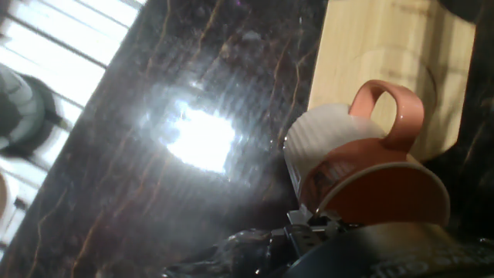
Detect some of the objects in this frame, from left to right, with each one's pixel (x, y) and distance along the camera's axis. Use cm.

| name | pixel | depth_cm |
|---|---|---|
| white slatted rack | [68, 45] | 34.1 |
| wooden cutting board | [418, 45] | 34.7 |

